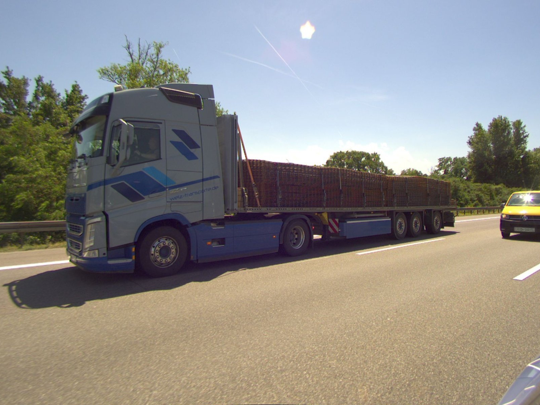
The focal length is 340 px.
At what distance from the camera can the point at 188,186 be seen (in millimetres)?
6873

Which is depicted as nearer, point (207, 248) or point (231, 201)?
point (207, 248)

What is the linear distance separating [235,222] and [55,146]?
32.7ft

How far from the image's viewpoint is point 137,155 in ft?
20.1

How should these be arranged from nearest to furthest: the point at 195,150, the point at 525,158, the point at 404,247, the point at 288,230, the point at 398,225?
1. the point at 195,150
2. the point at 288,230
3. the point at 404,247
4. the point at 398,225
5. the point at 525,158

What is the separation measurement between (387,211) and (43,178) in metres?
12.9

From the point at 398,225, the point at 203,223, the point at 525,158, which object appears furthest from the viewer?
the point at 525,158

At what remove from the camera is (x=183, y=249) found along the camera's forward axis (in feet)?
22.2

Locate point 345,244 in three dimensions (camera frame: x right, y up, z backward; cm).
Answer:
(246, -133, -1092)

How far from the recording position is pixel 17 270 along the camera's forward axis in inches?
280

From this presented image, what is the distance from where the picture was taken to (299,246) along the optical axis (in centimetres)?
903

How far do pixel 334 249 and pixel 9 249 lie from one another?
9463 mm

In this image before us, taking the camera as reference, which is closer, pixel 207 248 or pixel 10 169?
pixel 207 248

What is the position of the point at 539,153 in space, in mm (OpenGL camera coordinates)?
(60625, 10669, -75378)

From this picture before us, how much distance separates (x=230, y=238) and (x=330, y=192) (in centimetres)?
369

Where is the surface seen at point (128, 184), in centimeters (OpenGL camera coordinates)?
(-263, 32, -621)

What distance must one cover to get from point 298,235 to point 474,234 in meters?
9.45

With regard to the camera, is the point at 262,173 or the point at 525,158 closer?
the point at 262,173

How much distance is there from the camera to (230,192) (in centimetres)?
757

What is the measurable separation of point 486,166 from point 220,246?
8648 cm

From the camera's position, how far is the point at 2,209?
13.2 m

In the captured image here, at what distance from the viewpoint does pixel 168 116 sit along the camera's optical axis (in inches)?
262

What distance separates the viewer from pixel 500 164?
251 ft
